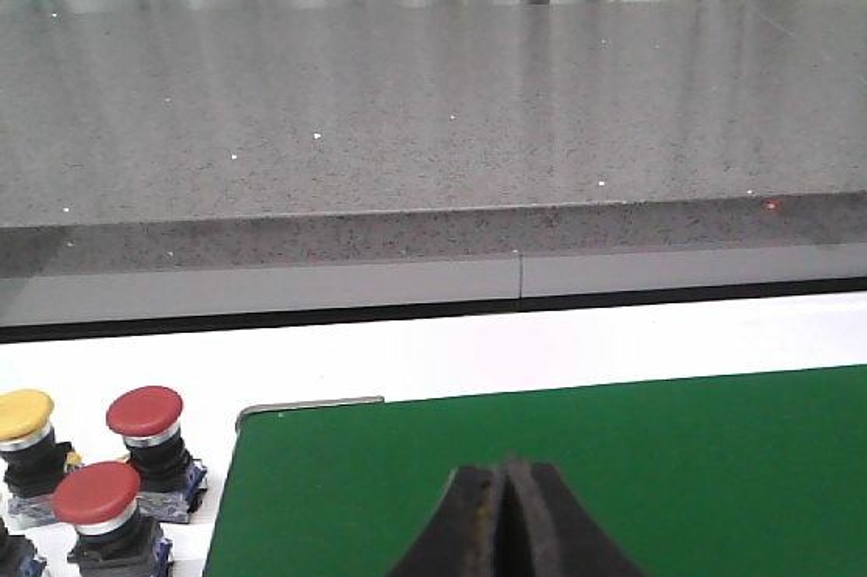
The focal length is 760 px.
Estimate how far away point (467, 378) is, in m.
0.549
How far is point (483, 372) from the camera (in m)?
0.554
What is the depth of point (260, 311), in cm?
60.6
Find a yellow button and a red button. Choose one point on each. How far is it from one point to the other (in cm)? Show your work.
Yellow button: at (25, 408), depth ≈ 41.0 cm
Red button: at (147, 411), depth ≈ 40.8 cm
Difference across the image ≈ 6.5 cm
Depth difference = 41.0 - 40.8 = 0.2 cm
Total distance = √(difference across the image² + depth difference²) = √(6.5² + 0.2²) = 6.5 cm
